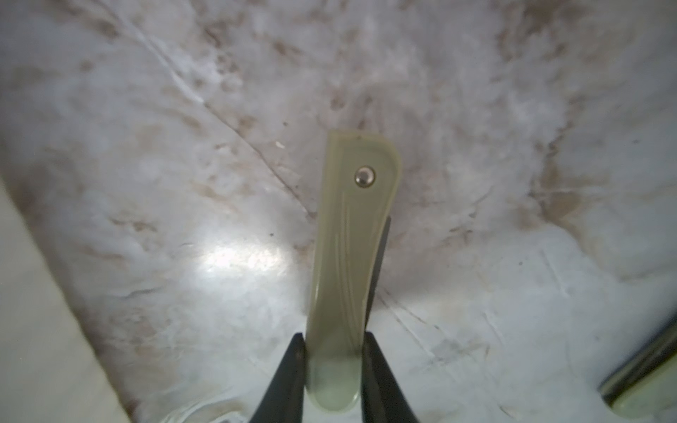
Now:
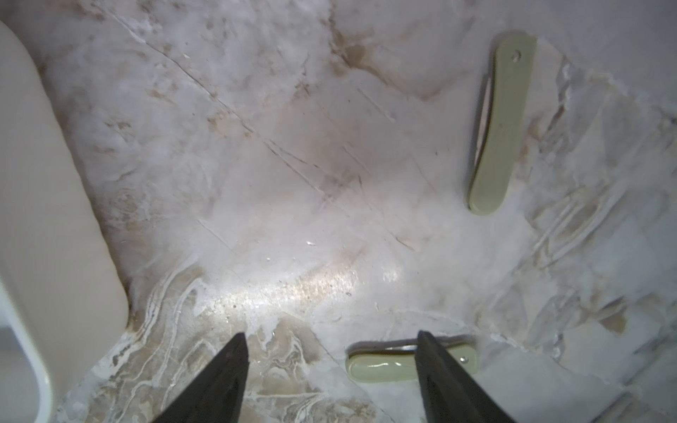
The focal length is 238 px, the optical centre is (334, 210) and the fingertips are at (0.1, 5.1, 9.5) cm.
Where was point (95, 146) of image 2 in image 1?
[89, 248]
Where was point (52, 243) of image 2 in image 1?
out of view
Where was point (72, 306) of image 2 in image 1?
out of view
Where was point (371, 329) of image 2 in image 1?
out of view
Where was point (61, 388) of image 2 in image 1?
out of view
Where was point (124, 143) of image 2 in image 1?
[142, 252]
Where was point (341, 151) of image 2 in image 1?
[479, 317]
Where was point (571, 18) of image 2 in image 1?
out of view
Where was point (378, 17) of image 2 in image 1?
[627, 161]
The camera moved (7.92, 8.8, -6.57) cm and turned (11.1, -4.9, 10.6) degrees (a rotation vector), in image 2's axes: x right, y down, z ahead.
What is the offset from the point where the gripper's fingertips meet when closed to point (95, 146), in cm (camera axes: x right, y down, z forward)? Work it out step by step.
Match in image 1: (89, 248)
Lens distortion: small
Corrected for the turn = (89, 248) rotated by (-11.1, 4.9, -10.6) degrees = (128, 335)
Disparity in y = 335 - 146 = 189 px
Pixels from centre = 335 - 210 = 125 px
Depth = (focal length * move down - pixels from centre * move ahead) / disparity = (238 * 8.8 - 125 * (-6.57)) / 189 = (2094.4 - (-821.25)) / 189 = 2915.65 / 189 = 15.4 cm
Right of the camera: about -15.5 cm
Down from the camera: about -3.8 cm
Offset = (right, down, depth) - fingertips = (-15.5, -3.8, 15.4) - (0.1, 5.1, 9.5) = (-15.6, -8.9, 5.9) cm
Between the fingers? no
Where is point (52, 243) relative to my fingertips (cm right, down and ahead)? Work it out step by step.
Match in image 1: out of view, so can't triangulate
Depth: about 13.1 cm
Right of the camera = (x - centre x) * depth / focal length = (52 - 334) * 13.1 / 238 = -15.5 cm
Down from the camera = (y - centre y) * depth / focal length = (243 - 210) * 13.1 / 238 = 1.8 cm
Offset = (right, down, depth) - fingertips = (-15.5, 1.8, 13.1) - (0.1, 5.1, 9.5) = (-15.6, -3.3, 3.6) cm
Between the fingers? no
